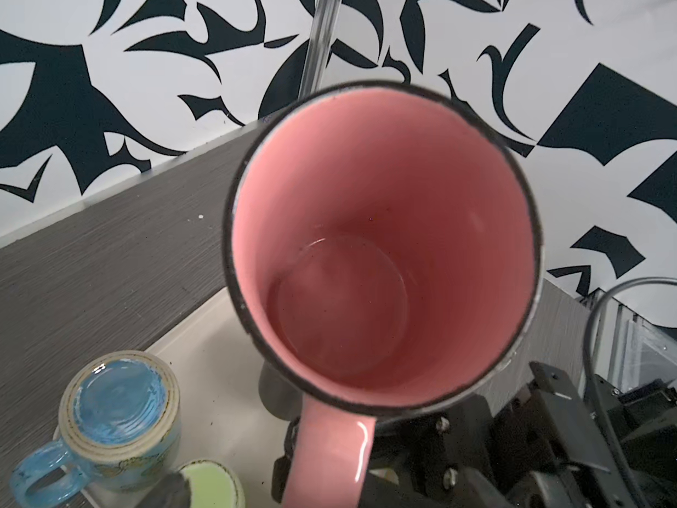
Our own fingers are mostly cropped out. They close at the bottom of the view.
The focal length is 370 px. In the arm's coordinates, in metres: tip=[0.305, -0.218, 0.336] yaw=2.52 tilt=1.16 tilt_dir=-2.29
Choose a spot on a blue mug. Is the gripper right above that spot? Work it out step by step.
Blue mug: pixel (116, 444)
Going straight down, the gripper lands at: (315, 497)
Error right in the image ≈ -0.105 m
Error up in the image ≈ 0.068 m
Image right, in the arm's axes = (cos(yaw), sin(yaw)) = (cos(2.52), sin(2.52)) = (-0.813, 0.582)
Image up, in the arm's axes = (-sin(yaw), cos(yaw)) = (-0.582, -0.813)
Move = error right * image right + error up * image up = -0.105 * (-0.813, 0.582) + 0.068 * (-0.582, -0.813) = (0.046, -0.116) m
Goal = tip + move = (0.305, -0.218) + (0.046, -0.116) = (0.351, -0.334) m
Distance to move = sqrt(0.046^2 + (-0.116)^2) = 0.125 m
Lined up (within 0.02 m)? 0.125 >= 0.02, so no
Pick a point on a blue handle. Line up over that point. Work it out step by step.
Blue handle: pixel (50, 455)
Going straight down, the gripper lands at: (315, 497)
Error right in the image ≈ -0.150 m
Error up in the image ≈ 0.062 m
Image right, in the arm's axes = (cos(yaw), sin(yaw)) = (cos(2.52), sin(2.52)) = (-0.813, 0.582)
Image up, in the arm's axes = (-sin(yaw), cos(yaw)) = (-0.582, -0.813)
Move = error right * image right + error up * image up = -0.150 * (-0.813, 0.582) + 0.062 * (-0.582, -0.813) = (0.086, -0.138) m
Goal = tip + move = (0.305, -0.218) + (0.086, -0.138) = (0.391, -0.356) m
Distance to move = sqrt(0.086^2 + (-0.138)^2) = 0.163 m
Lined up before the move (within 0.02 m)? 0.163 >= 0.02, so no
